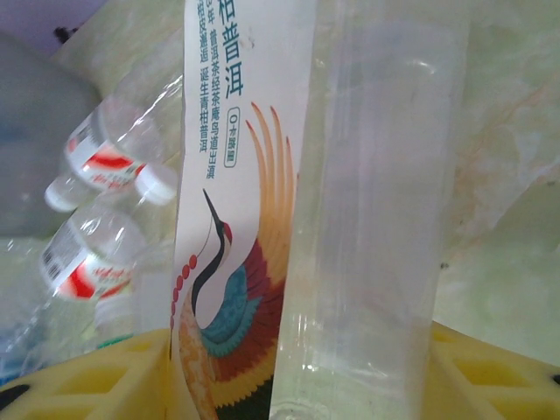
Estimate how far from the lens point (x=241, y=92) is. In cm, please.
About 7.1 cm

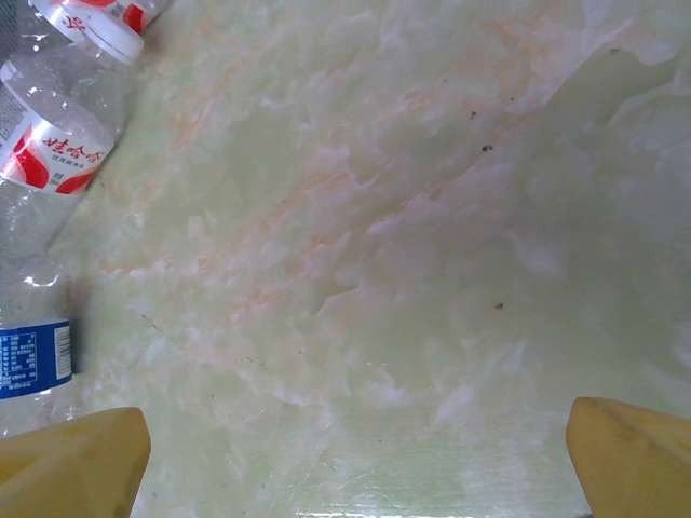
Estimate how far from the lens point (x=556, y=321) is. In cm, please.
About 17.0 cm

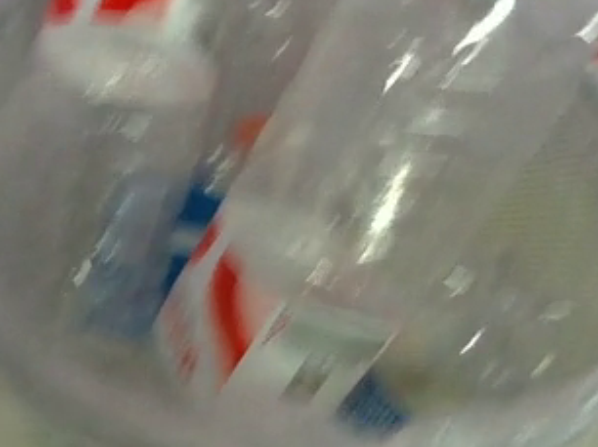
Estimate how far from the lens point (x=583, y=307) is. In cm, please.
About 25.3 cm

